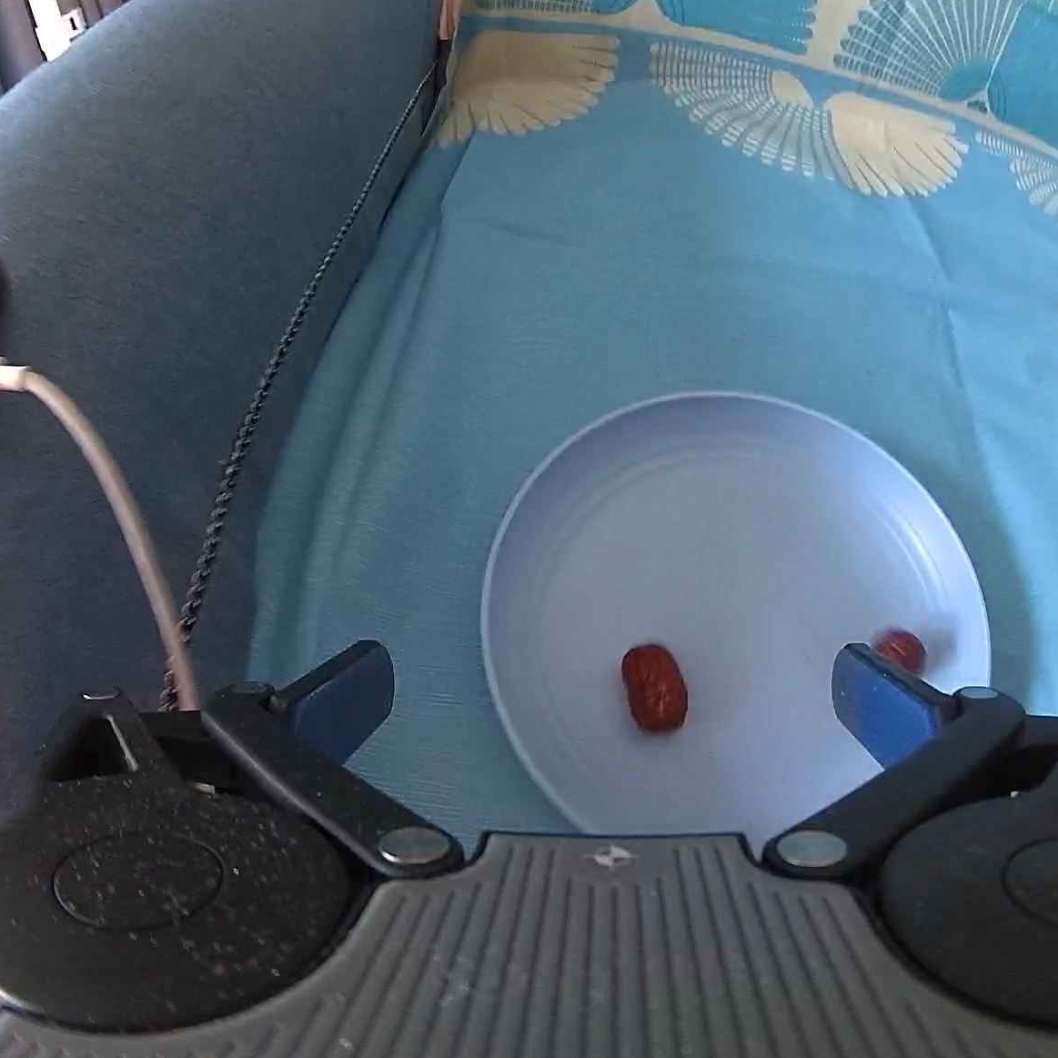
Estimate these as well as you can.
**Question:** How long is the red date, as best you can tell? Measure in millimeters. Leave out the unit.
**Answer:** 33

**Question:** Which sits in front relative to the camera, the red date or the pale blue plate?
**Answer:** red date

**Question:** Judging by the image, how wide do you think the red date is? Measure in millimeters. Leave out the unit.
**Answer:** 21

